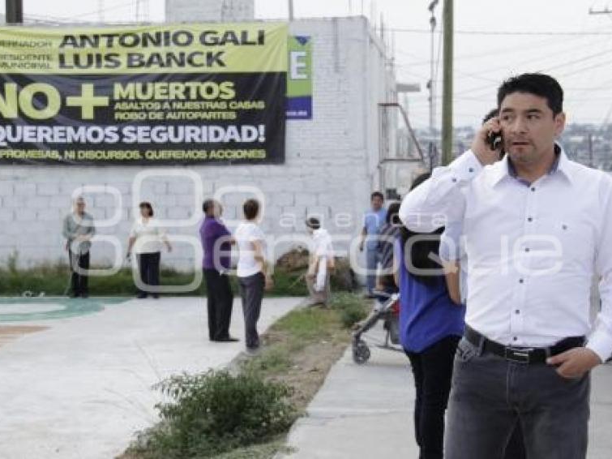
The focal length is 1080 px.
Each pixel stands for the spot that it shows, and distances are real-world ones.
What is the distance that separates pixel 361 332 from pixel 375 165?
10.5 m

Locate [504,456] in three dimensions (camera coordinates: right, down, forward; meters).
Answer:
(0.76, 0.86, 4.10)

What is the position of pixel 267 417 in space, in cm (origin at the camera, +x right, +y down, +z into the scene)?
(-28, 133, 761)

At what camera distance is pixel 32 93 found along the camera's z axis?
19847mm

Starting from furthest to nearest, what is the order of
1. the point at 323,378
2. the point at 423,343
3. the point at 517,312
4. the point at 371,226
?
the point at 371,226 > the point at 323,378 > the point at 423,343 > the point at 517,312

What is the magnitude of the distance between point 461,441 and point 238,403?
11.9 feet

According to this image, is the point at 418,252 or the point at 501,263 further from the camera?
the point at 418,252

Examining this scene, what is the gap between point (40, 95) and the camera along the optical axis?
1985 centimetres

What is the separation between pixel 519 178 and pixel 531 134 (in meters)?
0.18

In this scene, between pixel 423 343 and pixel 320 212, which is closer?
pixel 423 343

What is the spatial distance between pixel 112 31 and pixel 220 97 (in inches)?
92.1

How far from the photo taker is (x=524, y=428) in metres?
3.94

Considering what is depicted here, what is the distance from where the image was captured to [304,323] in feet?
47.7

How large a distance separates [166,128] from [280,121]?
2.11 metres

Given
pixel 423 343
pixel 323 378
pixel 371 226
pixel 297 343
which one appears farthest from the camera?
pixel 371 226

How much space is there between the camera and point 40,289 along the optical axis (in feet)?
62.8

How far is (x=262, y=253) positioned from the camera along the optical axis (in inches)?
483

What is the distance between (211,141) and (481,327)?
16.0 metres

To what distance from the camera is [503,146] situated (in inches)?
160

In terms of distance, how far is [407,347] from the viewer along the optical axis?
5.97 m

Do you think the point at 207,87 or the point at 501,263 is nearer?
the point at 501,263

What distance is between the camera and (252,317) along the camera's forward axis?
1219cm

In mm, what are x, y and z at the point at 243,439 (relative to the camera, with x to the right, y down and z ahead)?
(-427, 1439, 7353)
